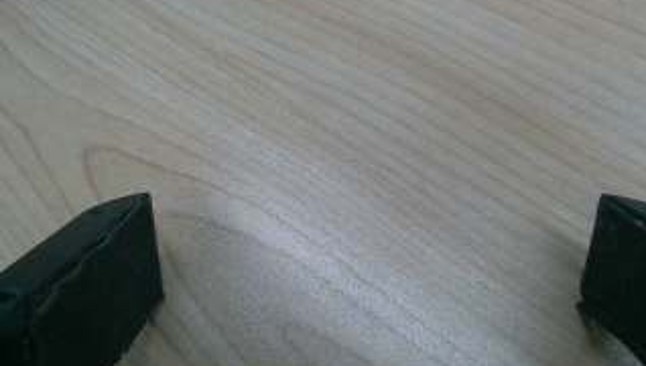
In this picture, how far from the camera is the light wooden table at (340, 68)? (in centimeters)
That's 12.2 cm.
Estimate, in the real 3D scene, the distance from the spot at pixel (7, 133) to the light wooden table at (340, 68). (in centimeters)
Somewhere around 8.8 cm.
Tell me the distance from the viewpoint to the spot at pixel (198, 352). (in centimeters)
It's about 9.1 cm away.
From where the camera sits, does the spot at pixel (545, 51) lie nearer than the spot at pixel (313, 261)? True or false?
false
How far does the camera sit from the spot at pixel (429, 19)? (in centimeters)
About 12.9 cm.
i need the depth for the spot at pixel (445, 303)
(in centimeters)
Its depth is about 9.4 cm.
